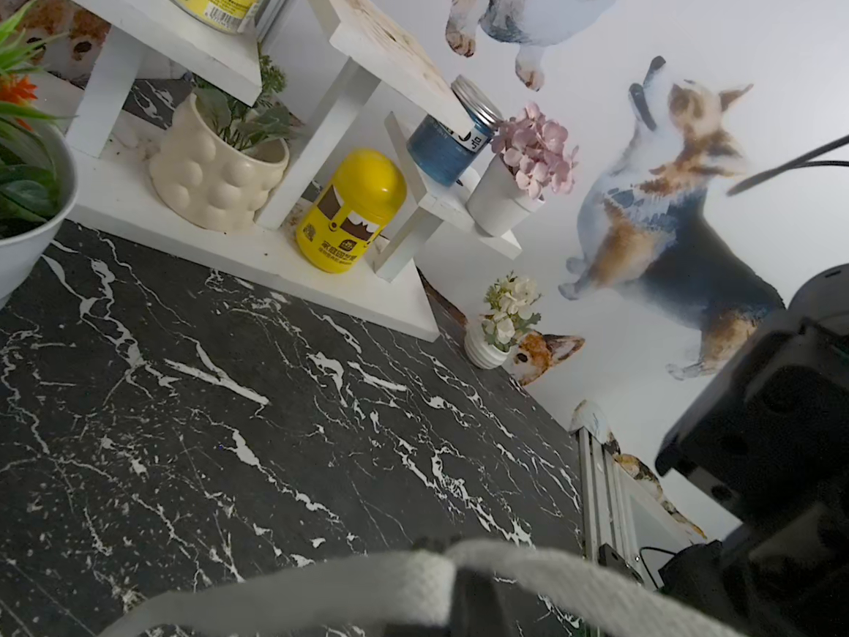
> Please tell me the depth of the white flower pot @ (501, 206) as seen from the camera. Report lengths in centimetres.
48.9 centimetres.
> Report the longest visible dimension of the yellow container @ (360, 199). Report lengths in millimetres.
Looks like 129 millimetres.
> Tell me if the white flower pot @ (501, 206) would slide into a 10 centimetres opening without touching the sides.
yep
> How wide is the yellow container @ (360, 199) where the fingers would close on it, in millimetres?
About 66 millimetres, judging by the image.
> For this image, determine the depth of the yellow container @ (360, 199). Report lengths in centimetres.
The yellow container @ (360, 199) sits about 48.4 centimetres away.
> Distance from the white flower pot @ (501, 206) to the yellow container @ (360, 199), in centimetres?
My estimate is 14.0 centimetres.
